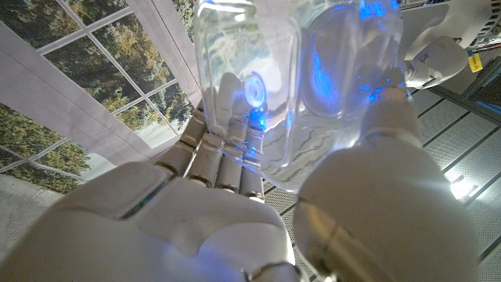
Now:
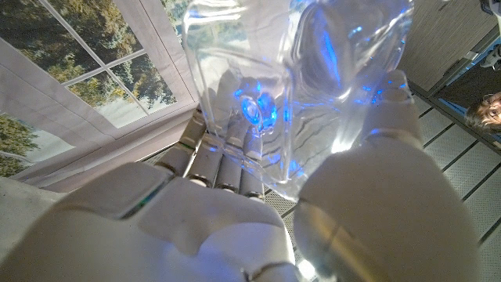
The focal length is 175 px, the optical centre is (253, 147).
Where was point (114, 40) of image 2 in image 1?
[153, 73]
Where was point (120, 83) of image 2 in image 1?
[156, 109]
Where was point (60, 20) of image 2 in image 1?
[114, 63]
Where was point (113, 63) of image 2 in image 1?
[150, 93]
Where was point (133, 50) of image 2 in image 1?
[167, 80]
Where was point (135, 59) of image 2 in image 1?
[168, 88]
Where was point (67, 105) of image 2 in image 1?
[114, 130]
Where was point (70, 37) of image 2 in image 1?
[120, 74]
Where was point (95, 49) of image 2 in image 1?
[138, 82]
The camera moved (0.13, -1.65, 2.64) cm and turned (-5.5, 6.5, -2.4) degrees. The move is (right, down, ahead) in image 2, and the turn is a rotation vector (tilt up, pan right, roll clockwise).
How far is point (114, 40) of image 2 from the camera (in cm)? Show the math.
Match in image 1: (153, 73)
Lens distortion: small, but non-square pixels can throw off triangulation
Depth ≈ 45.6 cm
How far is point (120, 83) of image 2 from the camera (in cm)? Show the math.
Match in image 1: (156, 109)
Lens distortion: small, but non-square pixels can throw off triangulation
Depth ≈ 53.9 cm
